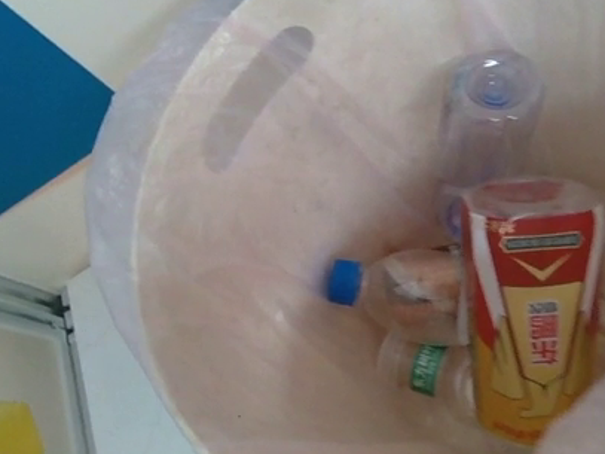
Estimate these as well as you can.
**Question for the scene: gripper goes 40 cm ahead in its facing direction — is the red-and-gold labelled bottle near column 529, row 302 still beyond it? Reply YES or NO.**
NO

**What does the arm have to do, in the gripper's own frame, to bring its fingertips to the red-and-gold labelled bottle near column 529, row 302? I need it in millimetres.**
104 mm to the right; 97 mm down; 178 mm forward

